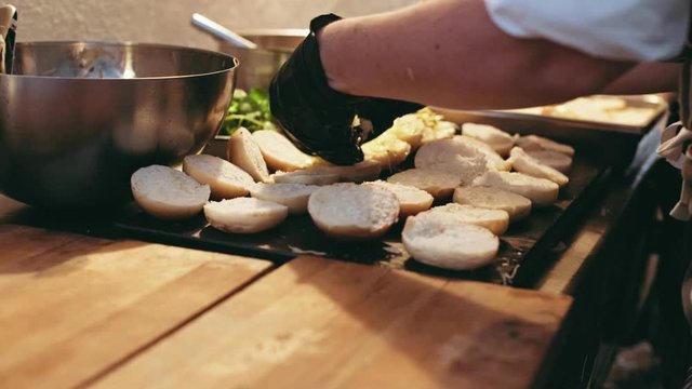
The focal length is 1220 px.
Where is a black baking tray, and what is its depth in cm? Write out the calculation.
Position in the image: (391, 250)
Edge pixels: (123, 232), (573, 224)
Size in the image = √((573 - 123)² + (232 - 224)²) = 450 px
True size ≈ 47.4 cm
Depth = focal length · true size / size in the image = 1220 · 47.4 / 450 = 128.5 cm
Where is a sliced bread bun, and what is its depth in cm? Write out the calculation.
Position in the image: (448, 242)
Edge pixels: (401, 232), (496, 252)
Size in the image = √((496 - 401)² + (252 - 232)²) = 97 px
True size ≈ 9.7 cm
Depth = focal length · true size / size in the image = 1220 · 9.7 / 97 = 122.0 cm
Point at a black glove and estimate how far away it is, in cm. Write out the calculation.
Position in the image: (327, 106)
Edge pixels: (282, 66), (364, 139)
Size in the image = √((364 - 282)² + (139 - 66)²) = 110 px
True size ≈ 12.6 cm
Depth = focal length · true size / size in the image = 1220 · 12.6 / 110 = 139.7 cm
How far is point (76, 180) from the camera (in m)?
1.298
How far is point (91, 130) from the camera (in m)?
1.280
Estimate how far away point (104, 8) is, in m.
1.962
